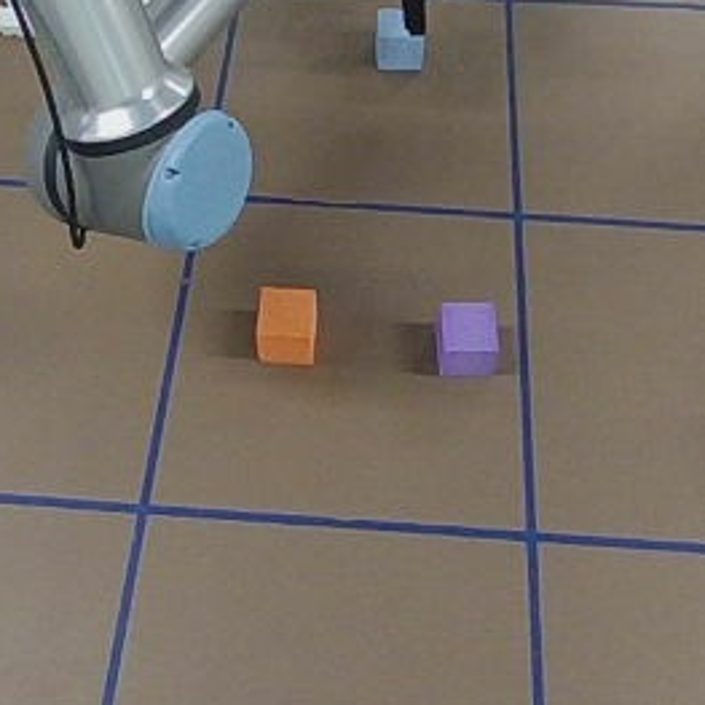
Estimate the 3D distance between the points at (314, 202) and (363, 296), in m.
0.15
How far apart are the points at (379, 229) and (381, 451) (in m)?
0.29
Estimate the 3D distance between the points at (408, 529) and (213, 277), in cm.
37.4
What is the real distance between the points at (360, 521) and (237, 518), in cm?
12.6
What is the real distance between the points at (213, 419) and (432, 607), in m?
0.30
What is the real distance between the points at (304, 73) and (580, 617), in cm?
77.8
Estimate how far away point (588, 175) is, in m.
1.27
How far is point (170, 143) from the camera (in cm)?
77.1
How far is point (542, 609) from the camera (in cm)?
96.1
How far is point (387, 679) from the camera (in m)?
0.93
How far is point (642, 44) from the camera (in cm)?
141.1
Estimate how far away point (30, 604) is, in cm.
96.5
